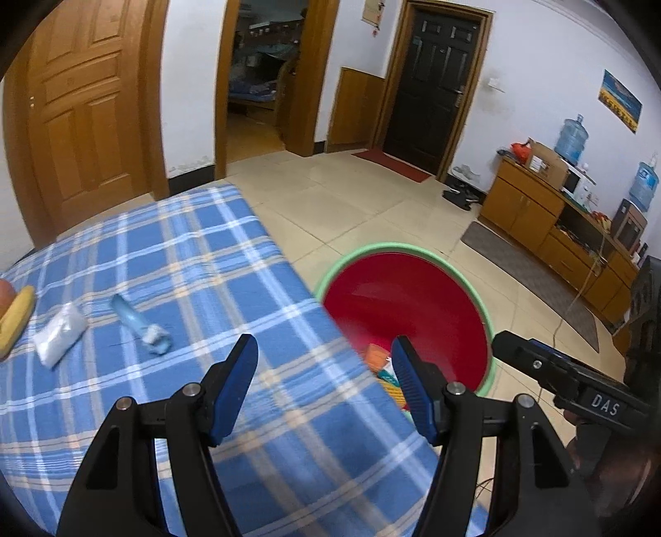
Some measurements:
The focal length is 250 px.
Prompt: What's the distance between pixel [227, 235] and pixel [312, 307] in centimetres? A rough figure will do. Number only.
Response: 14

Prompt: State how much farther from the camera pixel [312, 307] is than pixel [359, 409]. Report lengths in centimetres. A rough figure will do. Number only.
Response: 6

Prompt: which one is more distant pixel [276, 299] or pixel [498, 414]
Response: pixel [276, 299]

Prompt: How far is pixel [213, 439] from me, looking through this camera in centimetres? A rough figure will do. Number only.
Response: 6

